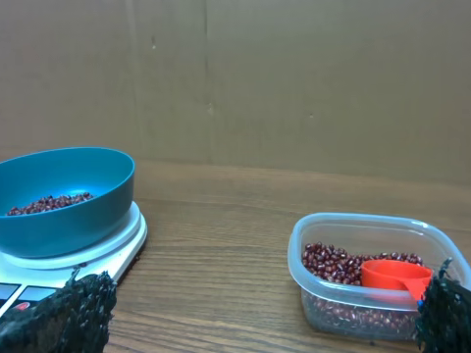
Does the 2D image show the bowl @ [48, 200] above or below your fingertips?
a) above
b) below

a

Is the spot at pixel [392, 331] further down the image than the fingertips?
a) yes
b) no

a

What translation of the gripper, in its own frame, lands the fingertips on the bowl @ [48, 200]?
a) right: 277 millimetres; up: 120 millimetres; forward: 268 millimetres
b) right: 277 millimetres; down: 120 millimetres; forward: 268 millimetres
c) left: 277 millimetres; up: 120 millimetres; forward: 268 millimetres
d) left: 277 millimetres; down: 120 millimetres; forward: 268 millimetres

d

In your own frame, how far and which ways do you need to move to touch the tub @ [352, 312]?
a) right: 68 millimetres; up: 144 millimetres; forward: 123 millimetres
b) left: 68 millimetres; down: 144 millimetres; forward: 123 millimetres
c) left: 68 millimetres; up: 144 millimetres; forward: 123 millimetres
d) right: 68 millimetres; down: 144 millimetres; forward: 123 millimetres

d

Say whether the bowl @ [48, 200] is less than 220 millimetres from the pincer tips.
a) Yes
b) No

b

